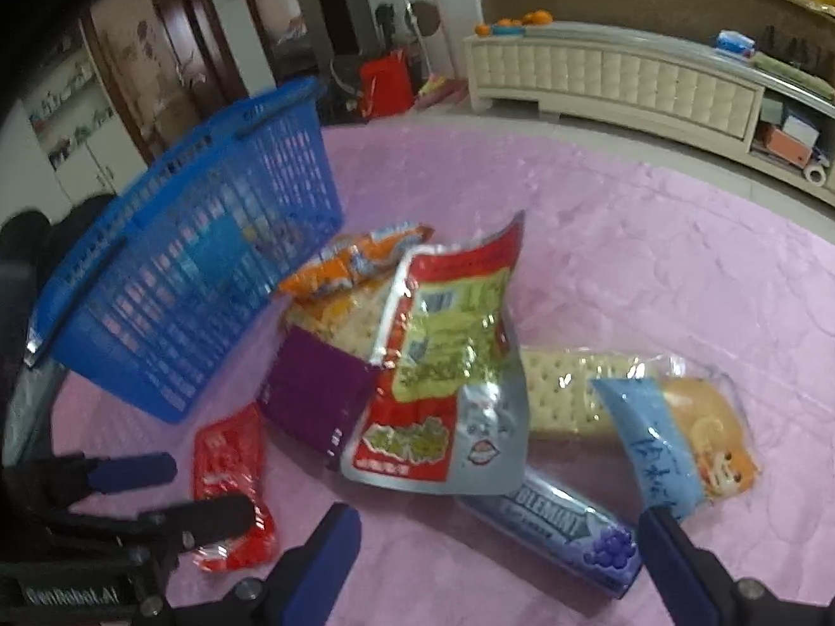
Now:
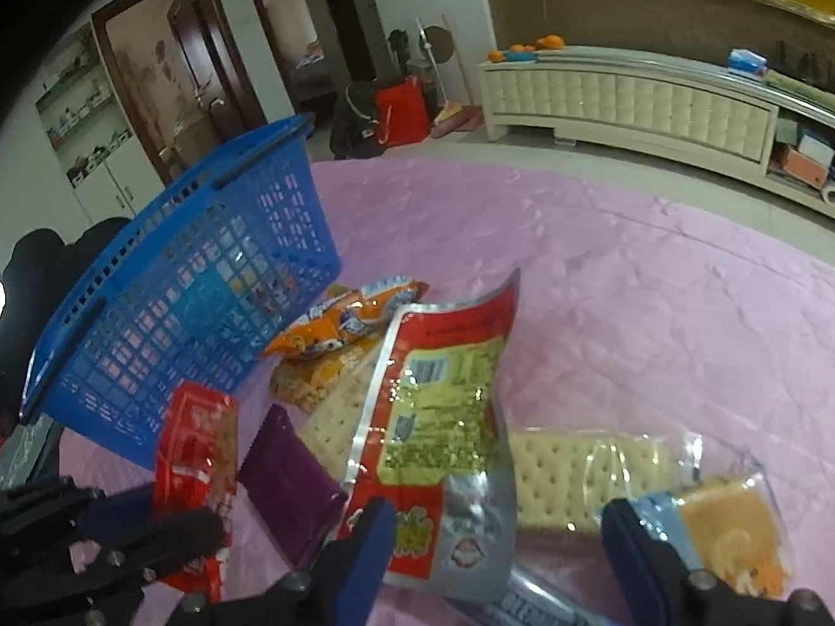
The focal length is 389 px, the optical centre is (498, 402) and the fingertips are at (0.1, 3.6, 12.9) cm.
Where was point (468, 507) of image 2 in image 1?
[482, 412]
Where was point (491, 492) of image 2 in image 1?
[503, 398]
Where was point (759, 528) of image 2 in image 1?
[731, 422]
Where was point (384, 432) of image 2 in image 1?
[398, 355]
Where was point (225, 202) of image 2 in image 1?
[244, 153]
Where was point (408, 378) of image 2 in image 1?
[419, 308]
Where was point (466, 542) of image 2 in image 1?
[482, 443]
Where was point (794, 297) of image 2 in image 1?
[769, 252]
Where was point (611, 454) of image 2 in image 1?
[608, 367]
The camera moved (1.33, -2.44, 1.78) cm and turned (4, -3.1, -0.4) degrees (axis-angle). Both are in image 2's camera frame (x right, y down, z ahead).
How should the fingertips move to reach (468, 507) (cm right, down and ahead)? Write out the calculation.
In image 1: (482, 412)
Lens distortion: small
With the camera's turn undone = (482, 412) rotated by (-4, 3.1, 0.4) degrees = (503, 439)
Disparity in y = 439 - 507 = -68 px
Pixels from centre = 439 - 402 = 37 px
Depth = (focal length · move down - pixels from centre · move ahead) / disparity = (389 · (-2.44) - 37 · 1.78) / (-68) = (-949.16 - 65.86) / (-68) = -1015.02 / (-68) = 14.9 cm
Right of the camera = (x - centre x) · depth / focal length = (468 - 498) · 14.9 / 389 = -1.1 cm
Down from the camera = (y - centre y) · depth / focal length = (507 - 402) · 14.9 / 389 = 4.0 cm
Offset = (right, down, depth) - fingertips = (-1.1, 4.0, 14.9) - (0.1, 3.6, 12.9) = (-1.2, 0.4, 2.0) cm
Between the fingers? no
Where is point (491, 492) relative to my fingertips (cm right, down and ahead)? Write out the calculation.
In image 1: (503, 398)
Lens distortion: small
With the camera's turn undone = (503, 398) rotated by (-4, 3.1, 0.4) degrees = (524, 425)
Disparity in y = 425 - 492 = -67 px
Pixels from centre = 425 - 402 = 23 px
Depth = (focal length · move down - pixels from centre · move ahead) / disparity = (389 · (-2.44) - 23 · 1.78) / (-67) = (-949.16 - 40.94) / (-67) = -990.1 / (-67) = 14.8 cm
Right of the camera = (x - centre x) · depth / focal length = (491 - 498) · 14.8 / 389 = -0.3 cm
Down from the camera = (y - centre y) · depth / focal length = (492 - 402) · 14.8 / 389 = 3.4 cm
Offset = (right, down, depth) - fingertips = (-0.3, 3.4, 14.8) - (0.1, 3.6, 12.9) = (-0.4, -0.2, 1.9) cm
Between the fingers? no
